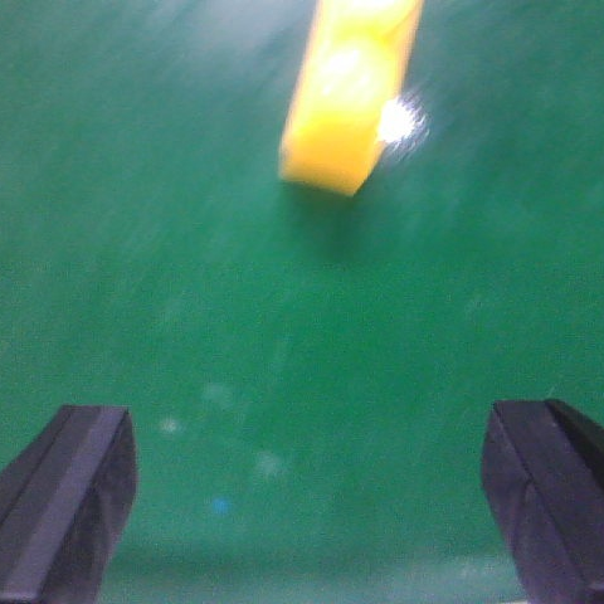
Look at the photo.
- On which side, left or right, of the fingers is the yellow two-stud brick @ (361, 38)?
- right
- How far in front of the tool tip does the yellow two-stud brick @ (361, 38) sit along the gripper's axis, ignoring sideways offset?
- 12cm
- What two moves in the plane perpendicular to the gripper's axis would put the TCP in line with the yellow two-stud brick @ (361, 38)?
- right by 2cm / up by 7cm
